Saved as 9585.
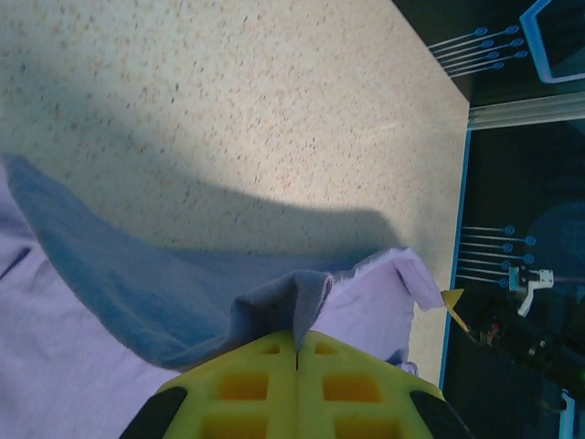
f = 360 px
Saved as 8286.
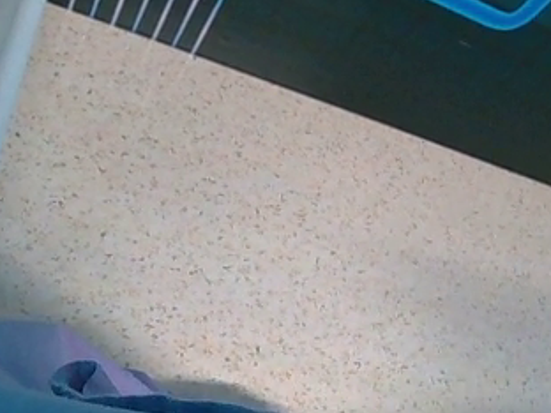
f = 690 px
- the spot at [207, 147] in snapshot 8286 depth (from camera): 0.571 metres
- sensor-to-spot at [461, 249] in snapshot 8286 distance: 0.652 metres
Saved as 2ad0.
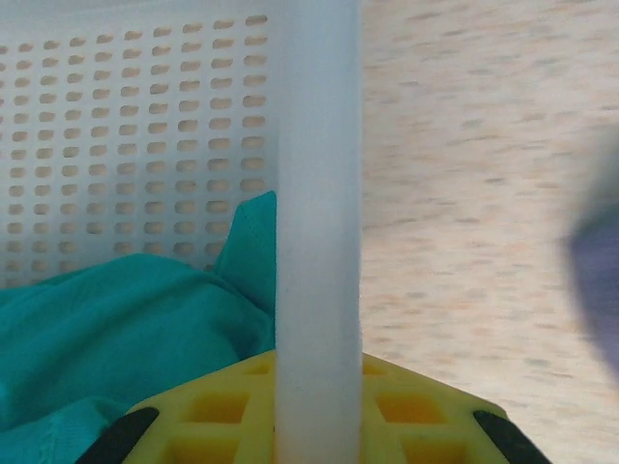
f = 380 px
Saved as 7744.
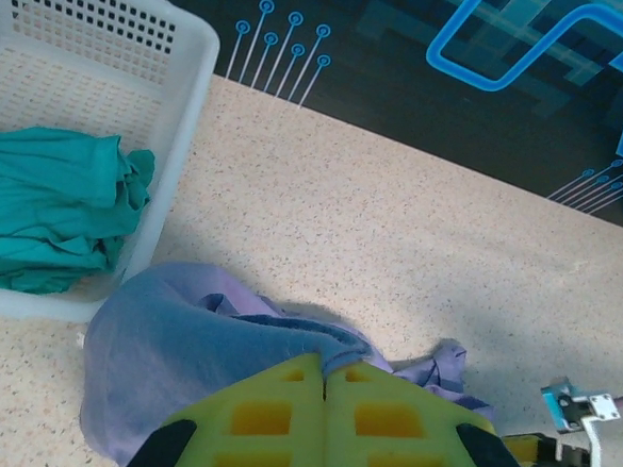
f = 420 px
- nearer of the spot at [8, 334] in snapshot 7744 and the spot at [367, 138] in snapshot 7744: the spot at [8, 334] in snapshot 7744
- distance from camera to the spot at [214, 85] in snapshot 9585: 0.302 metres
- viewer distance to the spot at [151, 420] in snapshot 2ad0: 0.061 metres
